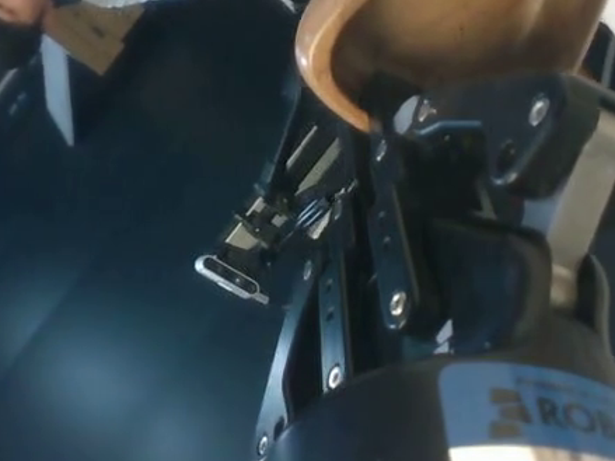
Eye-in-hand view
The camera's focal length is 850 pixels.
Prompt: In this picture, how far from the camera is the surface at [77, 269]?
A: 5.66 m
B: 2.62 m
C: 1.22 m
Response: B

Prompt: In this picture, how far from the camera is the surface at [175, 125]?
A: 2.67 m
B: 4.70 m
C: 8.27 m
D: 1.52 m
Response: A

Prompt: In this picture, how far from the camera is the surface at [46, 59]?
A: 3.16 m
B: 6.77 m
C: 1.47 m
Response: A

